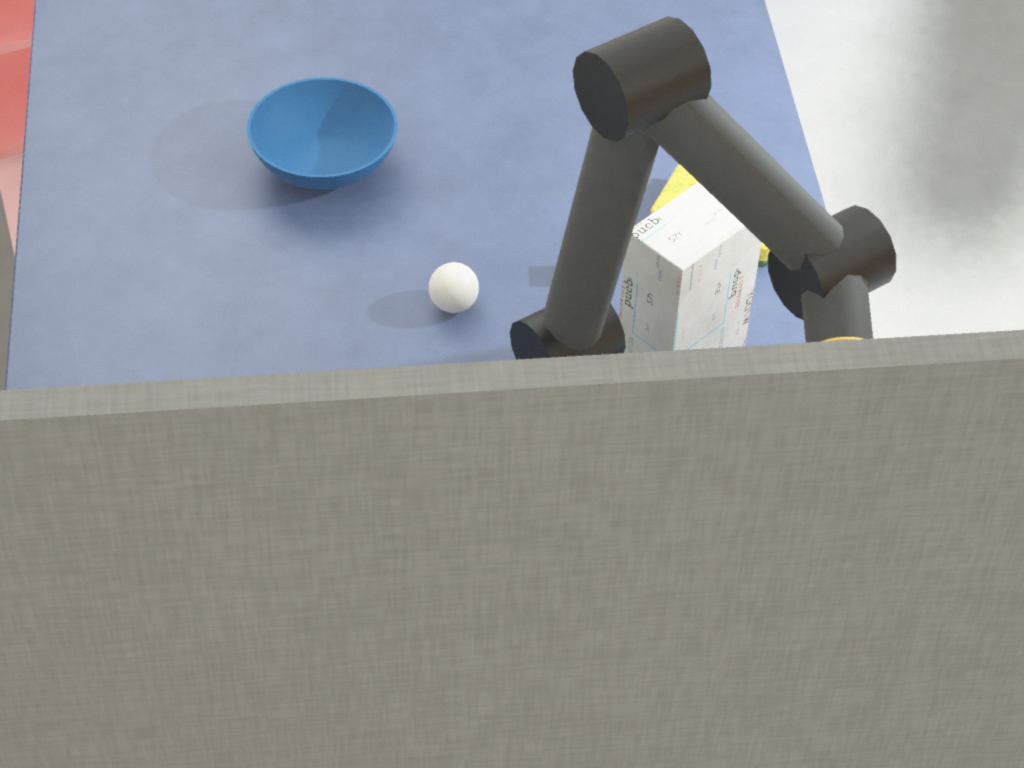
What distance is pixel [942, 99] from the camera at? Answer in meters. Leave out the unit.
2.9
What's the distance between the bowl at [322, 132] and the ball at [453, 287]? Answer in meters. Leave out the unit.
0.3
Distance from pixel [942, 99] to the box at [688, 277]? Answer in meters. Leave out the unit.
1.5
depth from camera for the bowl at [322, 132]
Answer in meters. Leave out the unit.
1.9
From where the camera stands, is the box at [688, 277] or pixel [157, 585] closer?
pixel [157, 585]
Looking at this photo, would you say pixel [709, 307] is nearer to the camera than pixel [580, 190]?
Nope
